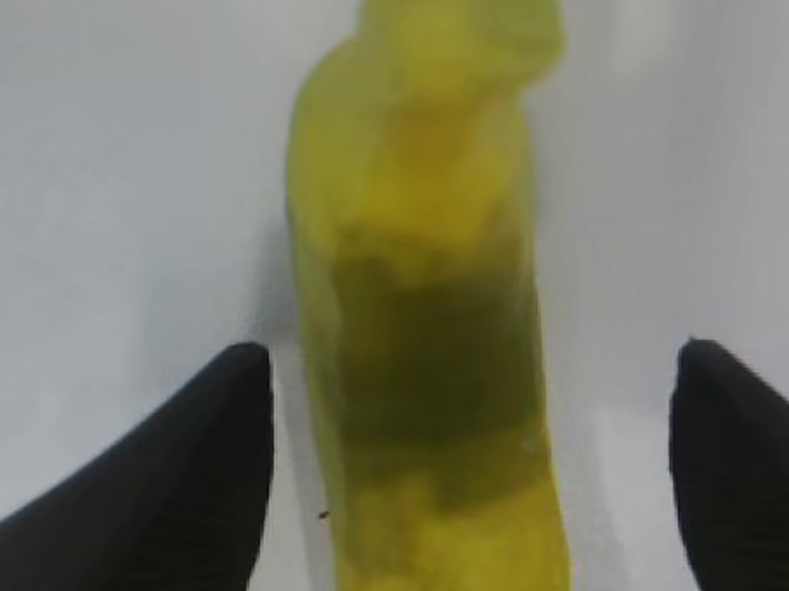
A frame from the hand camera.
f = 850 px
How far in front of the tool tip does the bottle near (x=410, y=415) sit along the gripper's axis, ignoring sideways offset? ~0.6 cm.
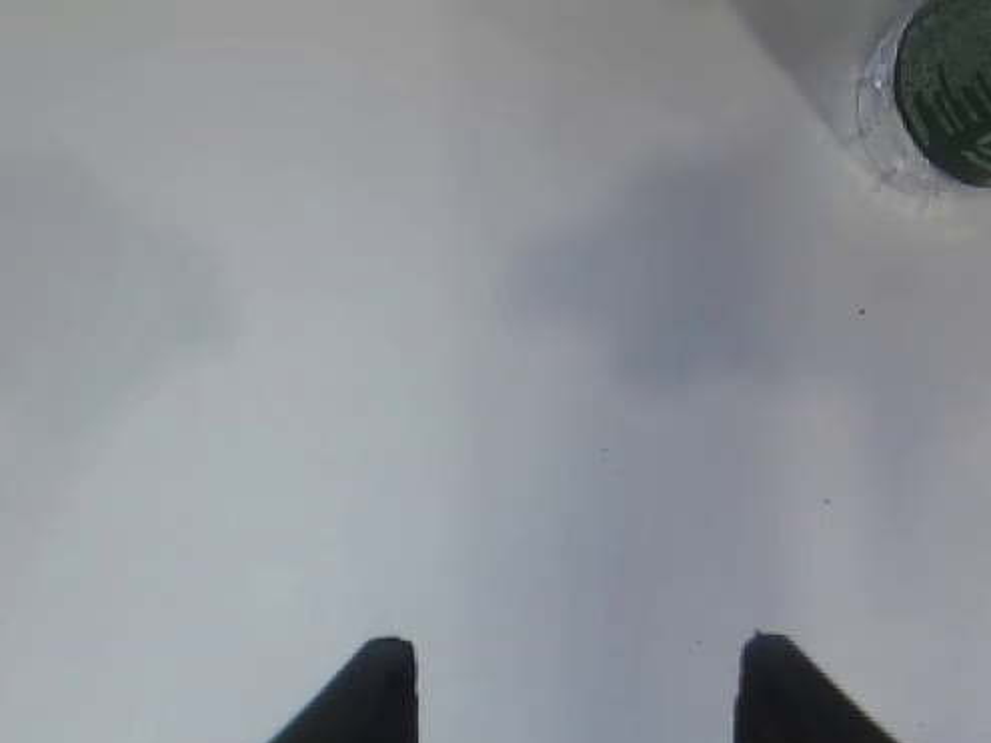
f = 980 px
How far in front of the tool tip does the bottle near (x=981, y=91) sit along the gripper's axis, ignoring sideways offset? ~16.5 cm.
